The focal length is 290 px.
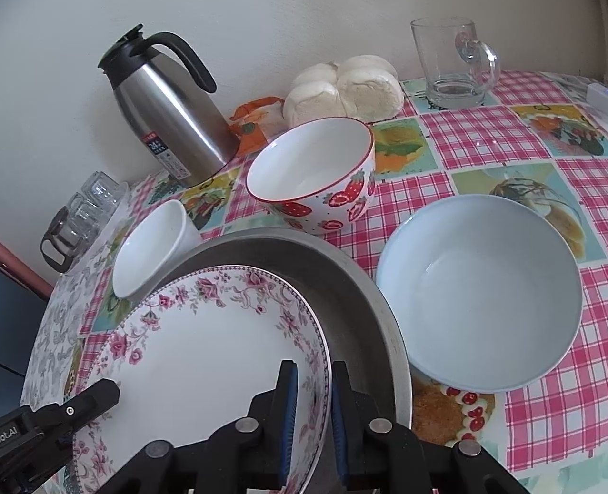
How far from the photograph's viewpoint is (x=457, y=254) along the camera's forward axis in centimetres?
16.5

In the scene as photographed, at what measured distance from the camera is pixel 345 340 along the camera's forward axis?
0.14m

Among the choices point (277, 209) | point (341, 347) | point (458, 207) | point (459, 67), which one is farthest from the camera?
point (459, 67)

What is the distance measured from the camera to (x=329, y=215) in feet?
0.74

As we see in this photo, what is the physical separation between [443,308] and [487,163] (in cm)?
17.2

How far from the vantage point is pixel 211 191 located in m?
0.41

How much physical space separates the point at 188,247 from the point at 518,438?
11.53 inches

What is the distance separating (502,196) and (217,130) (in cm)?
39.3

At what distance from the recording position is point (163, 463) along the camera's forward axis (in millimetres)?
53

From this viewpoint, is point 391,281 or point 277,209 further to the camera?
point 277,209

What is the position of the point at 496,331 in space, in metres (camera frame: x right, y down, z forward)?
(0.108, 0.043, 0.132)

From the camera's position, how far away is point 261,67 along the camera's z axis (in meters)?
0.45

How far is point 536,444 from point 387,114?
0.36m

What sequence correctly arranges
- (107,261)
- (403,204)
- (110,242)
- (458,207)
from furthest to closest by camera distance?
(110,242)
(107,261)
(403,204)
(458,207)

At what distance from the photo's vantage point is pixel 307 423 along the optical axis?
0.370 ft

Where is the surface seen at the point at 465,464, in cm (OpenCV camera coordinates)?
(4.2, 5.3, 5.0)

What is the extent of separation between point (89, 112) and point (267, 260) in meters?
0.65

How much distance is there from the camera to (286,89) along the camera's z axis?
1.567 ft

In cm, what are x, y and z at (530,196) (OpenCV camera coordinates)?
(19.3, -5.2, 19.5)

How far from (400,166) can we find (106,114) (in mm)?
625

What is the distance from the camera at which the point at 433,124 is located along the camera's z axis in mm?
298

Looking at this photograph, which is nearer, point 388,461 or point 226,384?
point 388,461

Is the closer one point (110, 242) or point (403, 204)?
point (403, 204)
